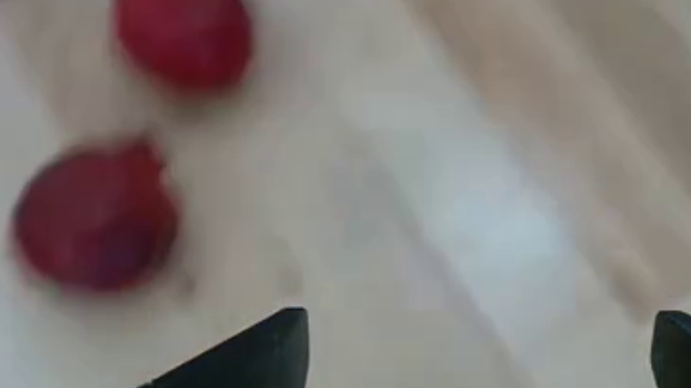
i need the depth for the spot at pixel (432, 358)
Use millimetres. 199 millimetres
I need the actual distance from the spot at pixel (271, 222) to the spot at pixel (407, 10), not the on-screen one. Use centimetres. 9.6 centimetres
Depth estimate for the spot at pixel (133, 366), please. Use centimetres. 20.6 centimetres
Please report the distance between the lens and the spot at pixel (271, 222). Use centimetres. 21.7 centimetres
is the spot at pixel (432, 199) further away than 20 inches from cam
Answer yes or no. No
